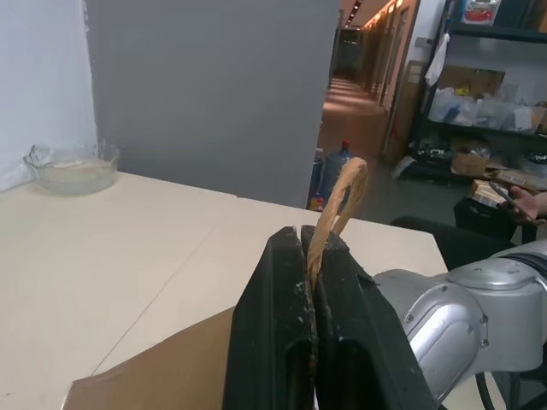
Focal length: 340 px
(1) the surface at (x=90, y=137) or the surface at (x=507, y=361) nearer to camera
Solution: It looks like the surface at (x=507, y=361) is nearer.
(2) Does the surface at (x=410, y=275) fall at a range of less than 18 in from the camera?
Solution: yep
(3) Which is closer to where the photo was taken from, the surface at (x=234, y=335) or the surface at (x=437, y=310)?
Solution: Pretty sure it's the surface at (x=234, y=335).
